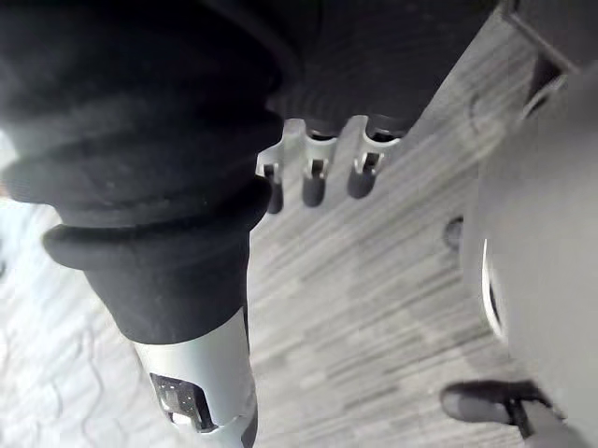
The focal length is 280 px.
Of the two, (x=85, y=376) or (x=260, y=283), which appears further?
(x=85, y=376)

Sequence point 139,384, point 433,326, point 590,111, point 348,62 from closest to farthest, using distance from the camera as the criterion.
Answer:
point 348,62, point 590,111, point 433,326, point 139,384

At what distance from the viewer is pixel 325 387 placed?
0.70 meters

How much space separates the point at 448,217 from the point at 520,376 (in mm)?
322

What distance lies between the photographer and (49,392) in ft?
5.00

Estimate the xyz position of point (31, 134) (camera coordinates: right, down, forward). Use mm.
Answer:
(-39, -15, 42)

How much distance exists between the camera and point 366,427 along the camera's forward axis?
0.64 metres

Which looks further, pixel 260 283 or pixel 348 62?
pixel 260 283

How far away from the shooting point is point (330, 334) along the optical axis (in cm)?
69.8

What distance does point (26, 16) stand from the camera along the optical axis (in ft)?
0.12

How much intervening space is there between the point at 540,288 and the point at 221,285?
160 millimetres

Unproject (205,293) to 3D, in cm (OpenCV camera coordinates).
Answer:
(-1.9, 1.3, 6.2)

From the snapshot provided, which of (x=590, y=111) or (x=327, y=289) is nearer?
(x=590, y=111)

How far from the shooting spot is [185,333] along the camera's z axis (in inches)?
2.51

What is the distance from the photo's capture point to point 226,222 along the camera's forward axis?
5.7cm

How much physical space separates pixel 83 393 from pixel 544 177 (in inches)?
70.17

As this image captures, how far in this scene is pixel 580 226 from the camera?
11.3 centimetres

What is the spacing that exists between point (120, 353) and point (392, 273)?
3.728ft

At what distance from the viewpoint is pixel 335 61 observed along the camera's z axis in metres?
0.07

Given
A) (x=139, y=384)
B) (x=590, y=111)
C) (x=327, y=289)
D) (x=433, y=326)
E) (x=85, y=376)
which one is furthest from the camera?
(x=85, y=376)

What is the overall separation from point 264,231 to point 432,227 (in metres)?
0.42

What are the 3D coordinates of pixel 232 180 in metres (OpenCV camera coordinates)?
(-0.012, -0.011, 0.056)

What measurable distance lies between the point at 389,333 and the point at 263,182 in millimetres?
650
